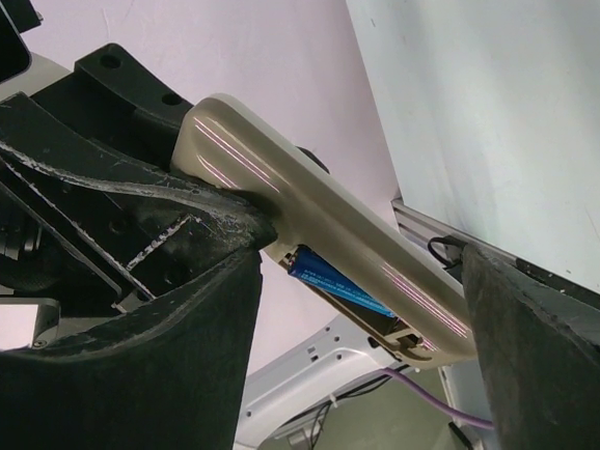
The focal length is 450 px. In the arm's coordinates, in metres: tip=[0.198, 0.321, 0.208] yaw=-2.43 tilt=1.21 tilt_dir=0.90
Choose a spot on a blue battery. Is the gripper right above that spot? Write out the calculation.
Blue battery: pixel (312, 271)
Going straight down, the gripper lands at: (362, 254)
Offset right in the picture ≈ -0.002 m
Offset up in the picture ≈ -0.005 m
Picture right, in the arm's axes = (cos(yaw), sin(yaw)) = (cos(-2.43), sin(-2.43)) = (-0.757, -0.653)
Picture up, in the arm's axes = (-sin(yaw), cos(yaw)) = (0.653, -0.757)
Move = offset right × picture right + offset up × picture up = -0.002 × (-0.757, -0.653) + (-0.005) × (0.653, -0.757) = (-0.002, 0.005) m
New position = tip + move = (0.198, 0.321) + (-0.002, 0.005) = (0.196, 0.326) m
Length of the move = √((-0.002)² + 0.005²) = 0.005 m
Lined up (within 0.02 m)? 0.005 < 0.02, so yes
